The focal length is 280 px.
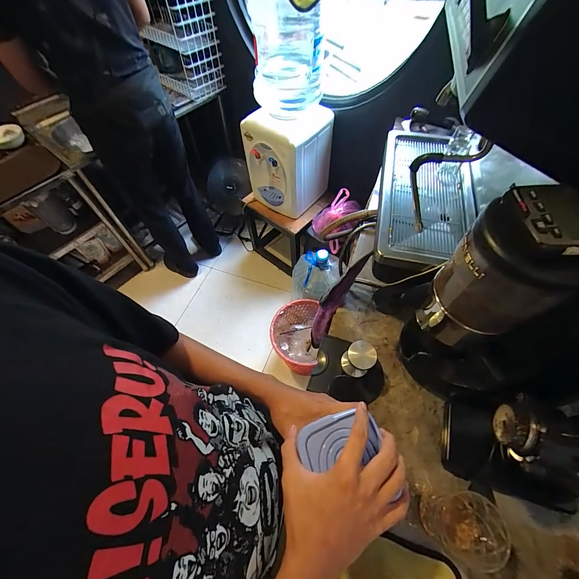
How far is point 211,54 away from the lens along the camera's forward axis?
4.007ft

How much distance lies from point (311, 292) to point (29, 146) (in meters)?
1.406

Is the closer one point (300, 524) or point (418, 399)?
point (300, 524)

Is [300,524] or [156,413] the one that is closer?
[156,413]

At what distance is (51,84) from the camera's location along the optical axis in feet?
3.029

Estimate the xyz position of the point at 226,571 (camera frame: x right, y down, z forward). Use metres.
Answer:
(-0.050, 0.224, 0.219)

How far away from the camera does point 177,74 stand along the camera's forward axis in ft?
4.660

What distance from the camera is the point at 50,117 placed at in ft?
4.349

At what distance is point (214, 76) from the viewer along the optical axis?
4.389 ft

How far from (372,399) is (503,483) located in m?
0.232

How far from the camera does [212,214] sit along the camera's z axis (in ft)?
6.709

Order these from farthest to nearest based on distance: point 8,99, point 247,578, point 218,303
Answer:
point 218,303, point 8,99, point 247,578

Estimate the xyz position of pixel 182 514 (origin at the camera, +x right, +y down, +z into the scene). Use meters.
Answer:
(-0.074, 0.156, 0.191)

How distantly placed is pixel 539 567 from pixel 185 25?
180.4 centimetres

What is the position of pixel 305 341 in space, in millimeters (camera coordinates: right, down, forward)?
(79, 257, 1374)

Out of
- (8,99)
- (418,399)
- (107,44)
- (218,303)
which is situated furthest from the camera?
(218,303)

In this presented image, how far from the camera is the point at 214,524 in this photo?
21.7cm

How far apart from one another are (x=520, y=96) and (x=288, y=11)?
0.832 metres

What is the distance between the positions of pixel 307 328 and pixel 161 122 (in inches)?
41.18

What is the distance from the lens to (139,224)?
1.990 m

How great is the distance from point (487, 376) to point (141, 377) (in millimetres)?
487

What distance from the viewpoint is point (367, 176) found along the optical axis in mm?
1424

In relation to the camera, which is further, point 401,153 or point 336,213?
point 336,213
